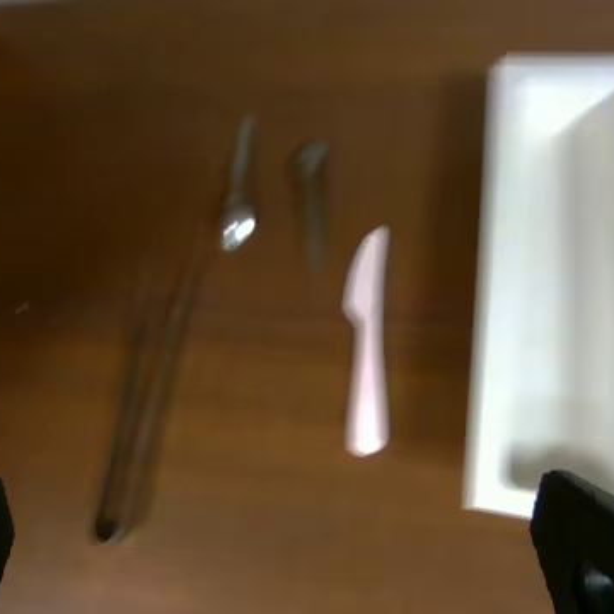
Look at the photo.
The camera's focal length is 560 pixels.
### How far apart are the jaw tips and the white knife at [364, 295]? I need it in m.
approximately 0.338 m

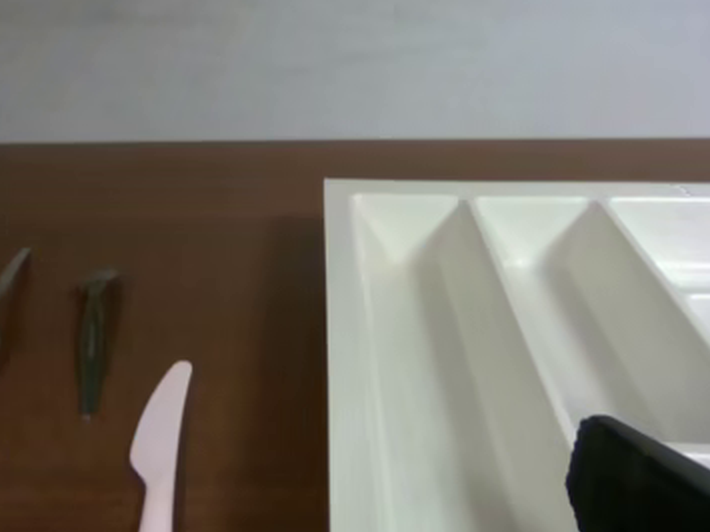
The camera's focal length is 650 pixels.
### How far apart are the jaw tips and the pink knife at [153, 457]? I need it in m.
approximately 0.224 m

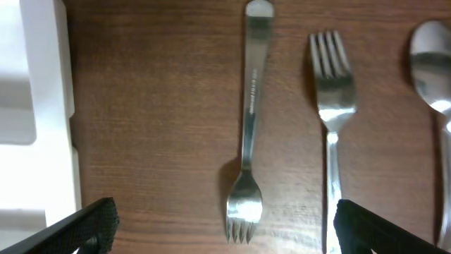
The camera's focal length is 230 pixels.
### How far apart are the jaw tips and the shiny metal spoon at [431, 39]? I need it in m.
approximately 0.186 m

